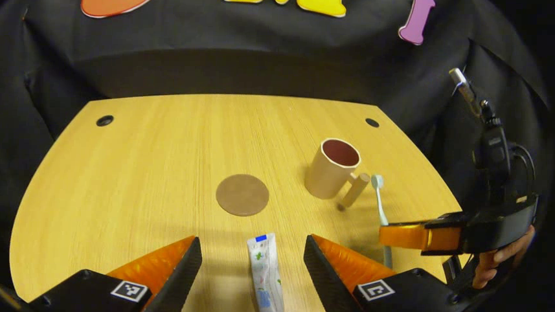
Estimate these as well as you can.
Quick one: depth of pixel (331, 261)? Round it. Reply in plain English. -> That's 4 inches.
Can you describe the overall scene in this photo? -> A light wooden table stands in front of dark black fabric, with several small items resting on it, including a mug, a round brown disc, a toothbrush and a tube. Orange and black gripper fingers reach in from the bottom edge, and a hand holds another orange and black device at the right. Some colorful shapes are visible along the top.
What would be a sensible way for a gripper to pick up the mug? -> Grasp it by its handle.
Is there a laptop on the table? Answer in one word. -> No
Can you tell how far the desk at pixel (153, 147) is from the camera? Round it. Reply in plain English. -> The depth is 15 inches.
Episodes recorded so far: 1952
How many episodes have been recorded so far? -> 1952 episodes
